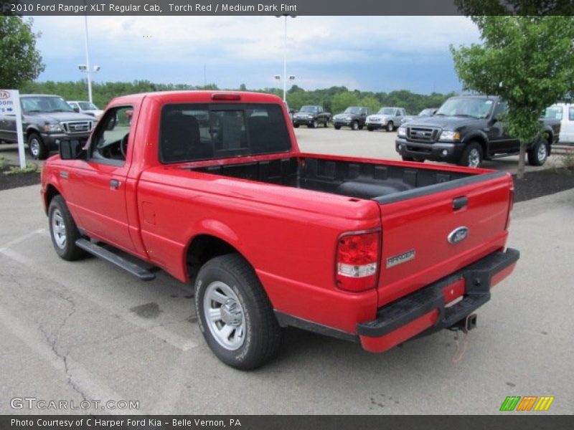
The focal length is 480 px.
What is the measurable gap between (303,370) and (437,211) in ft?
4.72

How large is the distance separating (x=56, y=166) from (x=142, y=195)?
2.09 m

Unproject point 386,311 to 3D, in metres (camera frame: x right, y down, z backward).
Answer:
(0.56, 0.54, -2.71)

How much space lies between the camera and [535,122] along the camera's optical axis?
10.4 m

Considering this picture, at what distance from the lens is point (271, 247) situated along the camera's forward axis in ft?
9.28

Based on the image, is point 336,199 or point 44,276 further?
point 44,276

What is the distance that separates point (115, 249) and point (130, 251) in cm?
149

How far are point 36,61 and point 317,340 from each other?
39.0ft

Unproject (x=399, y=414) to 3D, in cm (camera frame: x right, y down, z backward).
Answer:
(67, 119, -288)

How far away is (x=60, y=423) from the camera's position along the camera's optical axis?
2.84m

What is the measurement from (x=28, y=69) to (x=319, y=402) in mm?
12296

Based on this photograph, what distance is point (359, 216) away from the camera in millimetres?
2453

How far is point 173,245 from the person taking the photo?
11.9ft

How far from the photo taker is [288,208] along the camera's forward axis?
272 centimetres

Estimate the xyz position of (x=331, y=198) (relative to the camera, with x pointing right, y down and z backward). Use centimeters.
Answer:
(24, -9, -260)

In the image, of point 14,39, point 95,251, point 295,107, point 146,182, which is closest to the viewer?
point 146,182

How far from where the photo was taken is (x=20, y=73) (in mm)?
12039

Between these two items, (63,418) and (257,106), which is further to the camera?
(257,106)

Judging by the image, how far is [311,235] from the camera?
2602 mm

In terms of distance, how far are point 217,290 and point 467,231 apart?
177cm

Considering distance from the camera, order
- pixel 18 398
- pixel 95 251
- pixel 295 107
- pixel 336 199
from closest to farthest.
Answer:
pixel 336 199 < pixel 18 398 < pixel 95 251 < pixel 295 107

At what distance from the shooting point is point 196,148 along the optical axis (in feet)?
14.0

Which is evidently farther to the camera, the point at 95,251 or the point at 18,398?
the point at 95,251
